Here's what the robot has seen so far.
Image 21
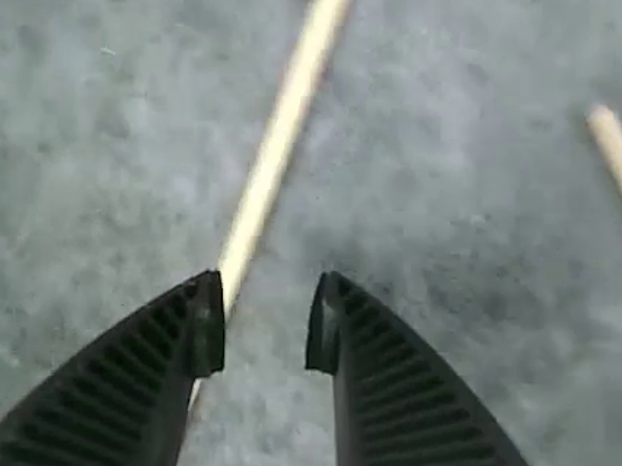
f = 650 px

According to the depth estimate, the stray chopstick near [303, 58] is 156 mm from the camera.
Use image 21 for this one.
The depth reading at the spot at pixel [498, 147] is 166 mm.
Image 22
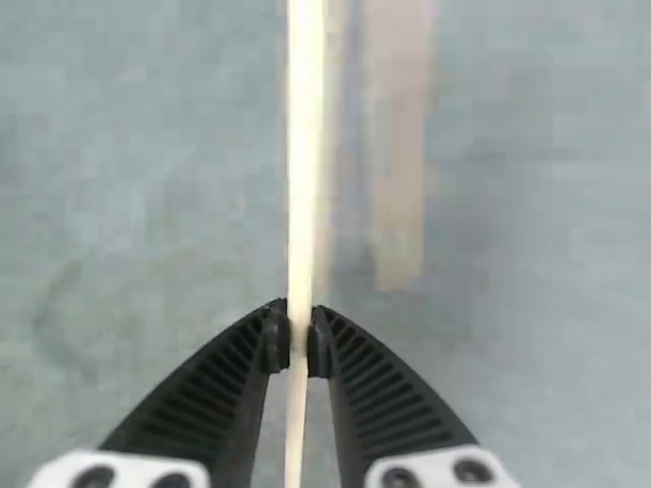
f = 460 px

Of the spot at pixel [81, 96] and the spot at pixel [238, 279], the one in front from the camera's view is the spot at pixel [81, 96].
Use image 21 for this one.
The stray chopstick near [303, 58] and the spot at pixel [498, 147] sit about 54 mm from each other.
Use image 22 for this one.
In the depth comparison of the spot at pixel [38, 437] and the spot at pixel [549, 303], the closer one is the spot at pixel [38, 437].
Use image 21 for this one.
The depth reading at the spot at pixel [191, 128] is 156 mm.
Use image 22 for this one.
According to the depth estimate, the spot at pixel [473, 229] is 214 mm from the camera.
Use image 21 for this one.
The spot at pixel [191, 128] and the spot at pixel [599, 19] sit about 103 mm from each other.
